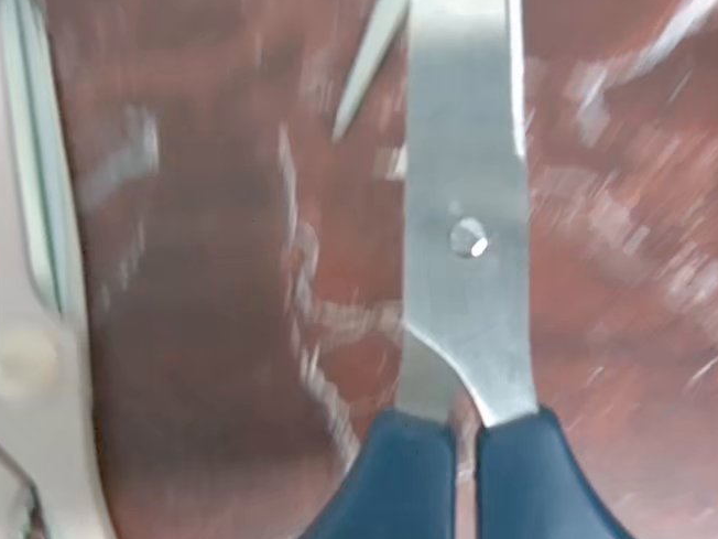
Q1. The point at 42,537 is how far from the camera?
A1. Roughly 190mm

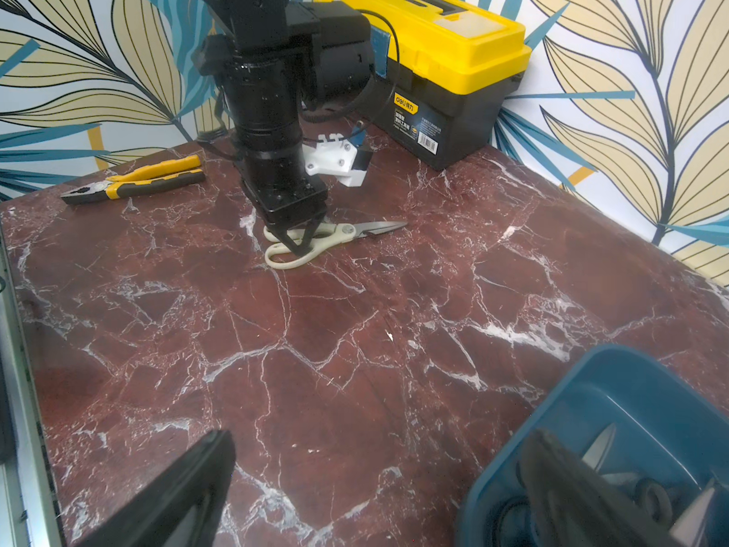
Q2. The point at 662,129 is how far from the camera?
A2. Roughly 408mm

